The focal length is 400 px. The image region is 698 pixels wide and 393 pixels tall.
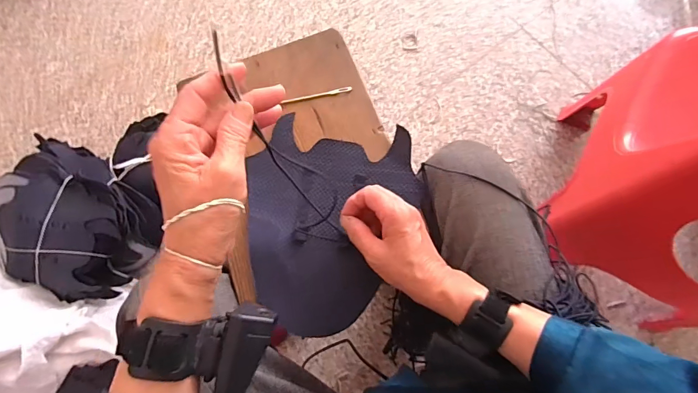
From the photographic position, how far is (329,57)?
1.718ft

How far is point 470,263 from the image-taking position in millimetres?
418

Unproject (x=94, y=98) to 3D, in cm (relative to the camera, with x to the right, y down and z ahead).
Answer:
(-62.6, -24.0, 98.3)

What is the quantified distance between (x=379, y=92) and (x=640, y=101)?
521 mm

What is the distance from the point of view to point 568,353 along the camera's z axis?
1.013ft

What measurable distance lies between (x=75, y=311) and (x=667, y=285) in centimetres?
92.5

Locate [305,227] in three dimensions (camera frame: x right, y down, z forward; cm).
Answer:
(-5.1, 3.7, 46.3)

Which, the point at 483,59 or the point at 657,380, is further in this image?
the point at 483,59

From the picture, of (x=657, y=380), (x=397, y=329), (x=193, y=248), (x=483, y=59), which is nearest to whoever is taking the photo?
(x=193, y=248)

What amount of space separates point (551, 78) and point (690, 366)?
2.681 ft

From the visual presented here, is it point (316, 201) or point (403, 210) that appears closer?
point (403, 210)

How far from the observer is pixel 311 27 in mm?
1024

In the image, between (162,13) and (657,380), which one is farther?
(162,13)

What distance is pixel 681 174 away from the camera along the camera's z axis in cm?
44.7

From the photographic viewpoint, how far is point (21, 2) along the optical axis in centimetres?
105.9

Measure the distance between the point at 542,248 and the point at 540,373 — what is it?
6.05 inches

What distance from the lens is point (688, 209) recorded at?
462mm

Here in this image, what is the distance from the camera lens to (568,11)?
1.012 metres

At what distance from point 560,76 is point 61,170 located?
106.7cm

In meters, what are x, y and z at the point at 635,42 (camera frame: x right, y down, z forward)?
(0.705, -0.378, 0.983)

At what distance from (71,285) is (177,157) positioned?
612 millimetres

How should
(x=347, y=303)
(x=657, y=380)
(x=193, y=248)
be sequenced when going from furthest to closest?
(x=347, y=303)
(x=657, y=380)
(x=193, y=248)

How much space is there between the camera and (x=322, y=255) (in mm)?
451
